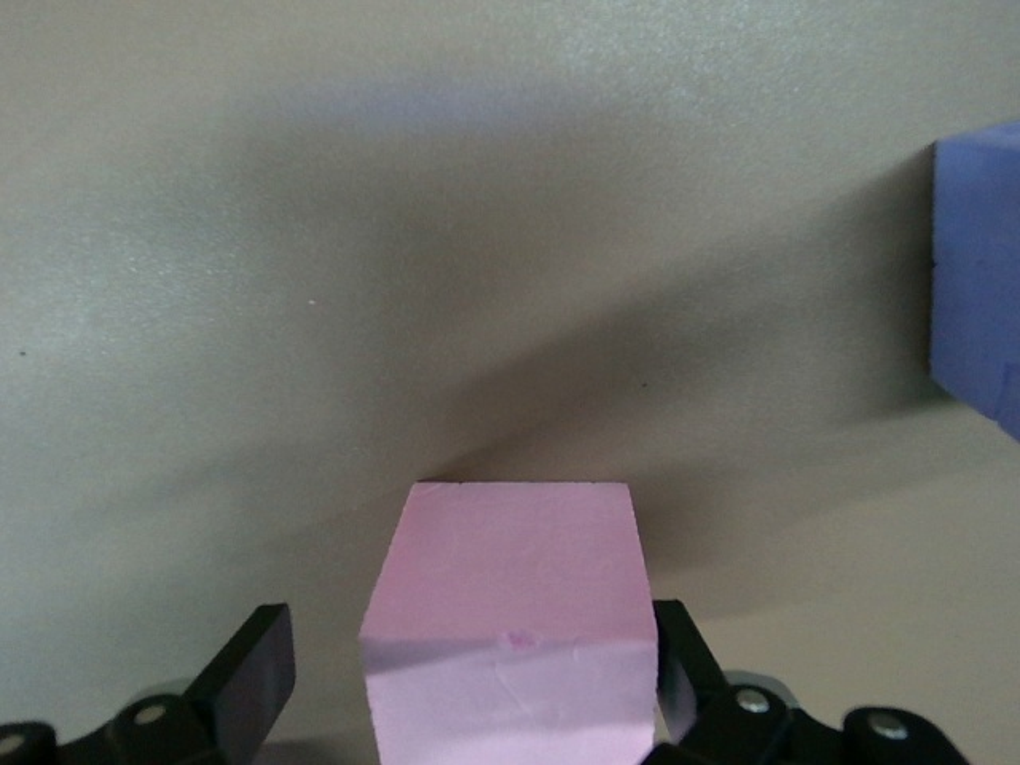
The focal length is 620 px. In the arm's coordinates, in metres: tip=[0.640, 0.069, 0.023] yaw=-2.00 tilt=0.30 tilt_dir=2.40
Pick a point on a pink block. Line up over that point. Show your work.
Pink block: at (510, 615)
Going straight down, the gripper lands at: (473, 609)
Gap right in the image ~ 0.012 m
Gap up in the image ~ 0.024 m
Image right, in the arm's axes = (cos(yaw), sin(yaw)) = (cos(-2.00), sin(-2.00)) = (-0.416, -0.909)
Image up, in the arm's axes = (-sin(yaw), cos(yaw)) = (0.909, -0.416)
Move = gap right * image right + gap up * image up = 0.012 * (-0.416, -0.909) + 0.024 * (0.909, -0.416) = (0.017, -0.021) m
New position = tip + move = (0.640, 0.069) + (0.017, -0.021) = (0.657, 0.048) m
Length of the move = sqrt(0.017**2 + (-0.021)**2) = 0.027 m
Lined up before moving (within 0.02 m)? 0.027 >= 0.02, so no
